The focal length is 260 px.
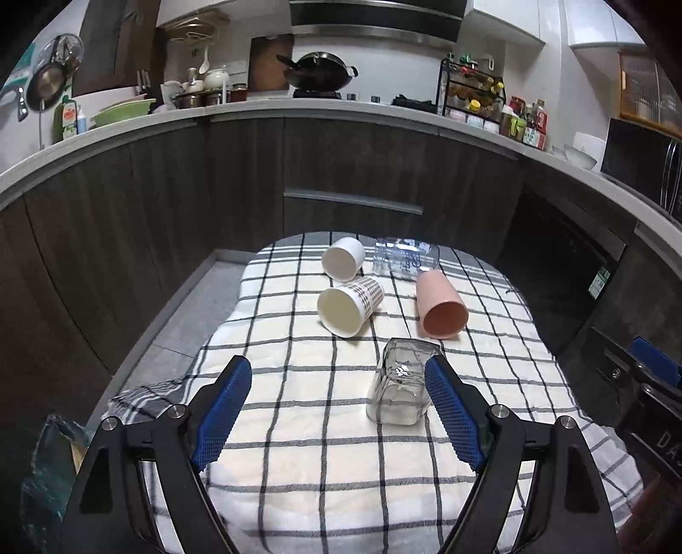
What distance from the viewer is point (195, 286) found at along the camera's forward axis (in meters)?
1.160

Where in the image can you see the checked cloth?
[299, 448]

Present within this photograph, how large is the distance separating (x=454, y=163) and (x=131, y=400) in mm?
1139

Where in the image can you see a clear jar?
(405, 258)

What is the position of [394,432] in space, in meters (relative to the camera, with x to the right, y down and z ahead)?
(0.064, 0.163, 0.259)

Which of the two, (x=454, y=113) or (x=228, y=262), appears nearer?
(x=454, y=113)

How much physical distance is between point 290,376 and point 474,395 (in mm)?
264

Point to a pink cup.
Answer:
(439,305)

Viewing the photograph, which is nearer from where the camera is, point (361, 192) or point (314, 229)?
point (361, 192)

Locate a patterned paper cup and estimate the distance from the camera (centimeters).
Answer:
[348,305], 34.5 centimeters

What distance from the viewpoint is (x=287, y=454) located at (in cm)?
22.8

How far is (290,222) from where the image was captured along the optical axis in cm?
114.1

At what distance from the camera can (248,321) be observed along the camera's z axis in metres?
0.378

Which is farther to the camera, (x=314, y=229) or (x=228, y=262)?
(x=228, y=262)

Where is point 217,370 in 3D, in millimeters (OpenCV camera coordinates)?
(-155, 106, 301)

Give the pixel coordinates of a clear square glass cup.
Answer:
[401,384]

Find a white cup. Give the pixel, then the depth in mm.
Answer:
[343, 258], 453 mm

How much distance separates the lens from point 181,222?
0.940m

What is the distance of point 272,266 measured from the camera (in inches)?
19.59

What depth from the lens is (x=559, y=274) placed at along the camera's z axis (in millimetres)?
602

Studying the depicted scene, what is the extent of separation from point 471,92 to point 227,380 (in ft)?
5.114

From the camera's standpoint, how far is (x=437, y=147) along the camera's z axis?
0.849m

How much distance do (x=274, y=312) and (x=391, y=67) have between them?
1499mm
